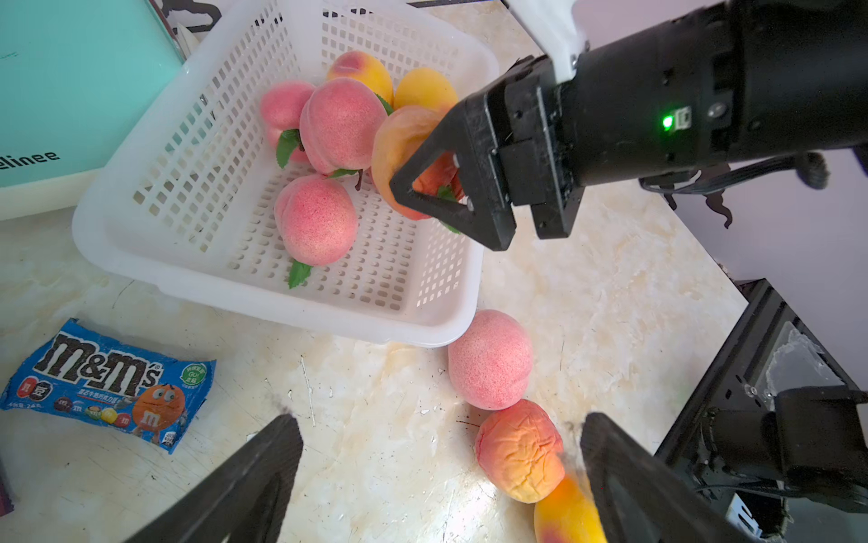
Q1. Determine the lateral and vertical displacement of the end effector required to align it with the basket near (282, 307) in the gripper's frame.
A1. Left: 9.8cm; down: 2.4cm

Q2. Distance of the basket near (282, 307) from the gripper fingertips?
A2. Approx. 14.0cm

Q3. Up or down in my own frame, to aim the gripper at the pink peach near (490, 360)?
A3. Down

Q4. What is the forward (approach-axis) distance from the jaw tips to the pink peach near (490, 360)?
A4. Approx. 12.8cm

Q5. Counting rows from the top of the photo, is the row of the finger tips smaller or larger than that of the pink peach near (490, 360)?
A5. Larger

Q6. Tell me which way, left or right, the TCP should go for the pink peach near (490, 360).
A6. Right

